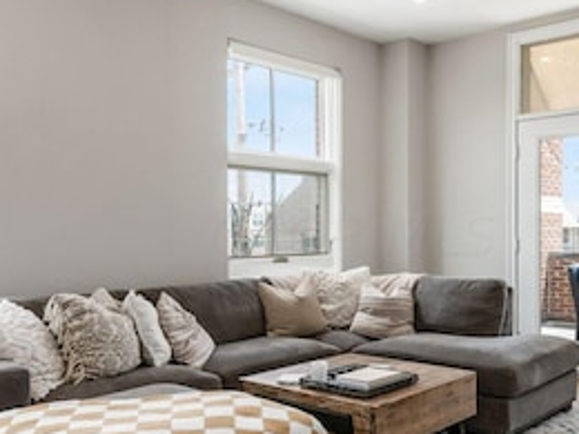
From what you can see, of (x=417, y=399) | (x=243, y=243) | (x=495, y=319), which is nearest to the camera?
(x=417, y=399)

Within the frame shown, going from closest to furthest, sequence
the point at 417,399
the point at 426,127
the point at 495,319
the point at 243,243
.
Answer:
the point at 417,399 < the point at 495,319 < the point at 243,243 < the point at 426,127

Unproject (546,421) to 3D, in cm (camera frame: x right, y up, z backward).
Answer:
(142, -113, -363)

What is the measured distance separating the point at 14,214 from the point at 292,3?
2489 millimetres

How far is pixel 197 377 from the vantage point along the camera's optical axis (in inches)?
131

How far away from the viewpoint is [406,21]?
5.36m

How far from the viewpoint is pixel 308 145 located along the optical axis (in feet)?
17.9

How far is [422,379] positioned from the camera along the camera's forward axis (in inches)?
119

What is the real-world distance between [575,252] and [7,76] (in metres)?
3.93

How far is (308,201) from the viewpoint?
17.8 feet

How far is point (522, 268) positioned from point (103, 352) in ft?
11.2

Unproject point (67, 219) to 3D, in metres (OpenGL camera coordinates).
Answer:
(-1.20, -0.02, -3.90)

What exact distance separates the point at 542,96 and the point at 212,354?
10.9 feet

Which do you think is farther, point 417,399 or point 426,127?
point 426,127

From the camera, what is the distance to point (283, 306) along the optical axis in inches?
170

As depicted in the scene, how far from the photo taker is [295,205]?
17.5 feet

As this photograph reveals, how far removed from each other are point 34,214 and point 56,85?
0.72 metres

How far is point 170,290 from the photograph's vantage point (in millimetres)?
4066

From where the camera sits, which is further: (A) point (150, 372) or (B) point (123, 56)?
(B) point (123, 56)

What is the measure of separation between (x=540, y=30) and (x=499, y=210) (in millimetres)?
1430

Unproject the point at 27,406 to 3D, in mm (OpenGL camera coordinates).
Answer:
(-1002, -737, -2742)

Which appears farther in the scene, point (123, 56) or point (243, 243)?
point (243, 243)

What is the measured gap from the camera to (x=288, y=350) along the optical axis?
12.5 feet
